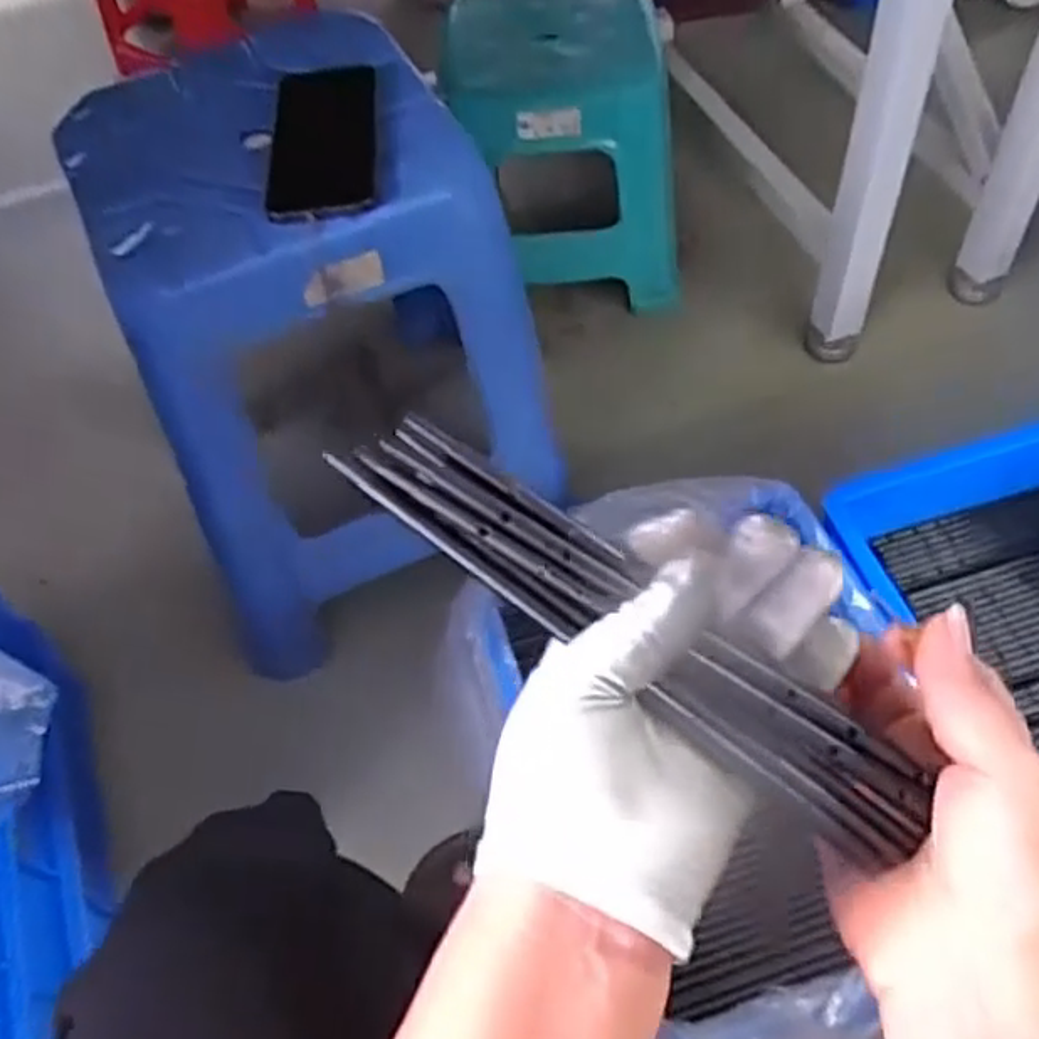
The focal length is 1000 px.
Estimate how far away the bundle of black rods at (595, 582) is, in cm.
33.5
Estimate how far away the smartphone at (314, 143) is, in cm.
68.0
